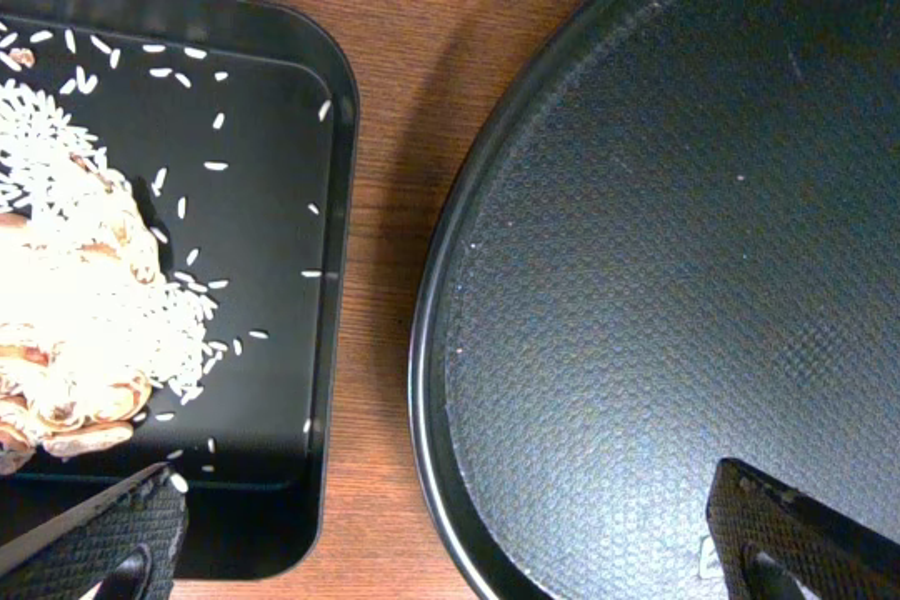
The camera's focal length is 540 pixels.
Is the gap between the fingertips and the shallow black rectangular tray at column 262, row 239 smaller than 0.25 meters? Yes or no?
yes

